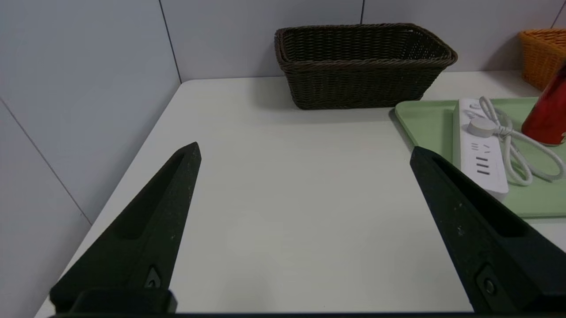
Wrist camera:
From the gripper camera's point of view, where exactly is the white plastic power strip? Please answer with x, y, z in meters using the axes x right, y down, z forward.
0.253, -0.013, 0.368

